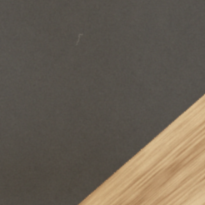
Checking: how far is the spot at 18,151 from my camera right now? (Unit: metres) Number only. 0.246
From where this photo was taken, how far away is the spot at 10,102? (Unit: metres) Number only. 0.240
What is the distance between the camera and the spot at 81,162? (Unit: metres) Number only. 0.252
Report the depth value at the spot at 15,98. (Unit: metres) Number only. 0.240
